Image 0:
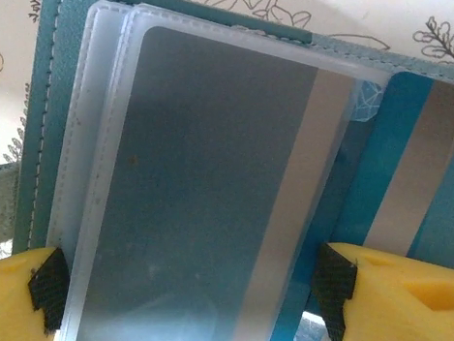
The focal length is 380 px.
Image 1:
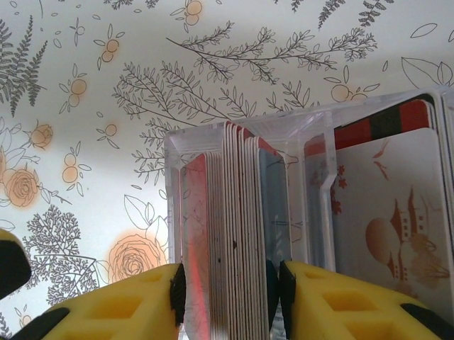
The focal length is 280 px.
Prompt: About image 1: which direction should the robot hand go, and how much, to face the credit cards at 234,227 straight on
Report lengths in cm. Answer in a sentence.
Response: Slide 0.1 centimetres to the right and 2.3 centimetres up.

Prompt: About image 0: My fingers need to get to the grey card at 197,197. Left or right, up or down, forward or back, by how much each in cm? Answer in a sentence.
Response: Shift 0.0 centimetres to the right, 2.2 centimetres up and 0.3 centimetres back.

